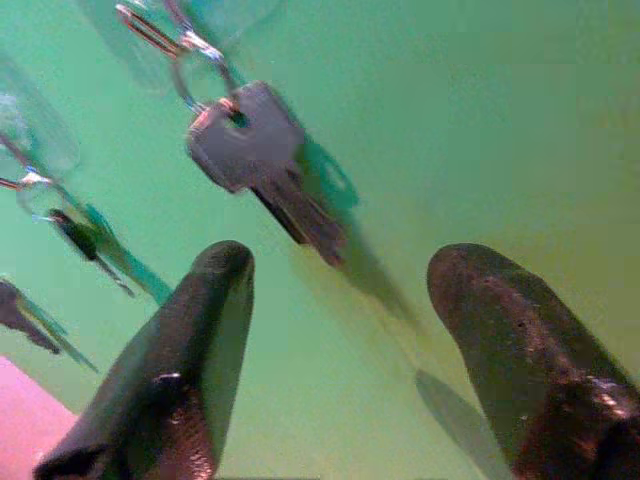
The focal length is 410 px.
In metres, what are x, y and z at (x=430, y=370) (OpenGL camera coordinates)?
(0.038, -0.047, -0.140)

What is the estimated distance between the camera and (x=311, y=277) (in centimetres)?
13.3

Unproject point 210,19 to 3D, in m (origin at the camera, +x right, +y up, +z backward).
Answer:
(-0.026, 0.051, -0.094)

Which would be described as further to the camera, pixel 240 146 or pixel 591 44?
pixel 240 146

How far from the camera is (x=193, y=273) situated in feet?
0.272

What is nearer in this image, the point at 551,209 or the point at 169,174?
the point at 551,209

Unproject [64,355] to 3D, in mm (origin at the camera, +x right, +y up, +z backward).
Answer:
(-163, -76, -256)

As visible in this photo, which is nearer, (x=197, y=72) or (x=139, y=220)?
(x=197, y=72)

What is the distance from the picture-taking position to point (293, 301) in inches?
5.61

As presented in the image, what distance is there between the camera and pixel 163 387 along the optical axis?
5.7cm

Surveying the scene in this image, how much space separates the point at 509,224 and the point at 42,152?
156 mm

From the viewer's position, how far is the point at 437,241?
0.355 ft

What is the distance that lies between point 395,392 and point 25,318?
0.213 metres

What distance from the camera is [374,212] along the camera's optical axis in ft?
0.361

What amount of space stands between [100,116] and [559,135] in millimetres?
126

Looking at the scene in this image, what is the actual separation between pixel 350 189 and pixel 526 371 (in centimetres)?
6.1

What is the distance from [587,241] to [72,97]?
14.9 cm

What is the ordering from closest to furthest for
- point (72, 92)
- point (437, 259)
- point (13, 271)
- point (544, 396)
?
point (544, 396)
point (437, 259)
point (72, 92)
point (13, 271)

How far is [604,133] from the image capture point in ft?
0.266

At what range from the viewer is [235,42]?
0.096 meters

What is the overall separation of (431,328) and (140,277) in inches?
4.66

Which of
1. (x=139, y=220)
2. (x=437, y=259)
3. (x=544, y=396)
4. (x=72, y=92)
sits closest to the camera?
(x=544, y=396)

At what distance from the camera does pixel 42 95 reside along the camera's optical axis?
0.424ft
